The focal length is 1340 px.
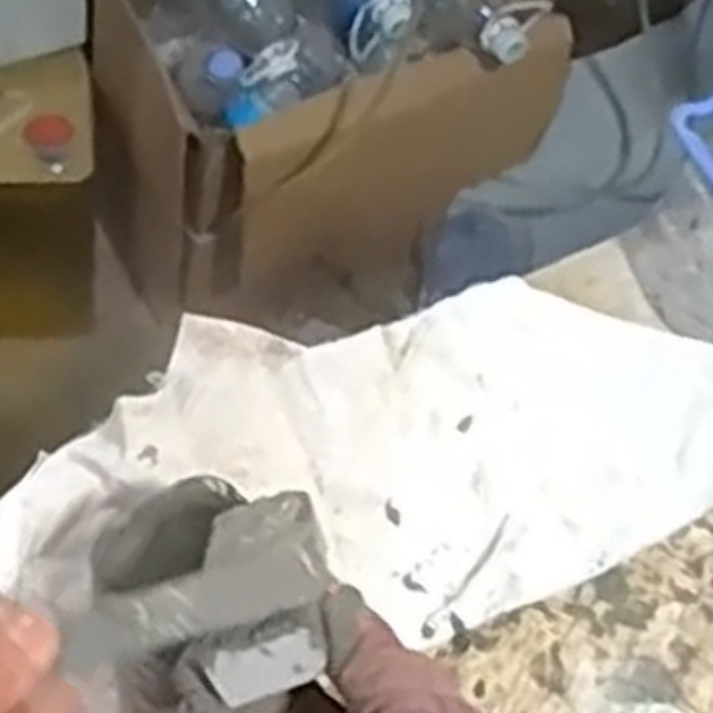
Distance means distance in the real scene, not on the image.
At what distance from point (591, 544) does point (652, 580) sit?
0.029 metres

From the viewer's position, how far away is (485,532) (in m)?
0.566

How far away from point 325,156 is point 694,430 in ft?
2.635

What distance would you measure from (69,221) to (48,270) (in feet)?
0.288

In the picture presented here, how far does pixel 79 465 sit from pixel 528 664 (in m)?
0.197

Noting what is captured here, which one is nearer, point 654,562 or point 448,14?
point 654,562

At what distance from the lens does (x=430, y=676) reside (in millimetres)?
365

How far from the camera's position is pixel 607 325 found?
0.619 meters

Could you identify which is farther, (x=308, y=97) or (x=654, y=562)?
(x=308, y=97)

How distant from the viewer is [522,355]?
613mm

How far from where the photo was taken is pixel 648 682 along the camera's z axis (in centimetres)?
54.6

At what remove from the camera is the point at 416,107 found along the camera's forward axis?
4.553ft

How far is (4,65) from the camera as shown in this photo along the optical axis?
1.540 metres

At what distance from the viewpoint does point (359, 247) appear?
5.067 ft

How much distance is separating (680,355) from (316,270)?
37.13 inches

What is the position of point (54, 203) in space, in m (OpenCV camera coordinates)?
(-0.358, -0.181, 1.554)

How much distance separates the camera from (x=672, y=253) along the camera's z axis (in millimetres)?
656

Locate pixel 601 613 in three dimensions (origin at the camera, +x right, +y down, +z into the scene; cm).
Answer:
(9.8, 10.3, 55.9)

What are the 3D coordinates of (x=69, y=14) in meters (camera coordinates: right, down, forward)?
(-0.336, -0.401, 1.525)

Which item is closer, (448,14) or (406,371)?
(406,371)

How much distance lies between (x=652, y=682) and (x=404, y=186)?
0.995 m
